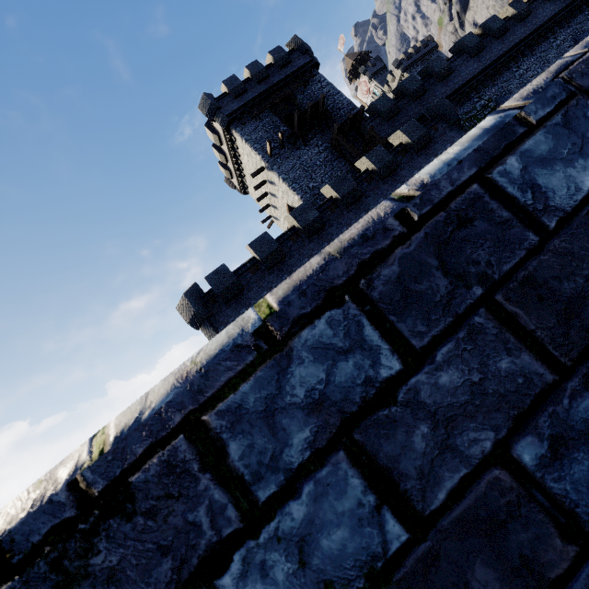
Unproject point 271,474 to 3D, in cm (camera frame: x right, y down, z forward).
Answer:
(-4, 30, 49)

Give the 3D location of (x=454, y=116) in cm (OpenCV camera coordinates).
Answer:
(1023, -1140, 1886)

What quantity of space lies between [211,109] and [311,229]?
54.0ft

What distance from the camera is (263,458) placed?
0.50 metres

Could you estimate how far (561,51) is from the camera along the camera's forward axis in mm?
25000

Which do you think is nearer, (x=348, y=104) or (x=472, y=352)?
(x=472, y=352)

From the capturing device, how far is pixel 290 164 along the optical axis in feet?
79.6

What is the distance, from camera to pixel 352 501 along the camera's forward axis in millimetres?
480

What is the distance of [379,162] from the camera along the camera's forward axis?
58.4ft

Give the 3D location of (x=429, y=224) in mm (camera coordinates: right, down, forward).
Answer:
(277, -144, 604)

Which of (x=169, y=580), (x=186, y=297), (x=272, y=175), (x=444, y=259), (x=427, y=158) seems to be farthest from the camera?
(x=272, y=175)

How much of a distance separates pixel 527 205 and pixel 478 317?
0.91 ft

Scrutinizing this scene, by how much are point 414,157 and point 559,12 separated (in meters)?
23.1

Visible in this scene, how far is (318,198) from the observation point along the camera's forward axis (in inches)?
924

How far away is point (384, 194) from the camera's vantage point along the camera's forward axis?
58.5ft

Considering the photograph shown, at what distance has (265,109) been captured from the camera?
81.8 ft

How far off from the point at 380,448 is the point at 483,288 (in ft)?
1.17

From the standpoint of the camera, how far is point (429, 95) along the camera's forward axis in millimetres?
23188

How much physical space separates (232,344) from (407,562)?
0.45 meters

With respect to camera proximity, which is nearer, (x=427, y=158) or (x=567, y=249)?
(x=567, y=249)

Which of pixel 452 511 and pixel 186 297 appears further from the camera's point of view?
pixel 186 297

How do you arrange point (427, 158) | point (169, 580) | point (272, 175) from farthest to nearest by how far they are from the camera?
1. point (272, 175)
2. point (427, 158)
3. point (169, 580)

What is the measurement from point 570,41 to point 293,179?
88.1 feet
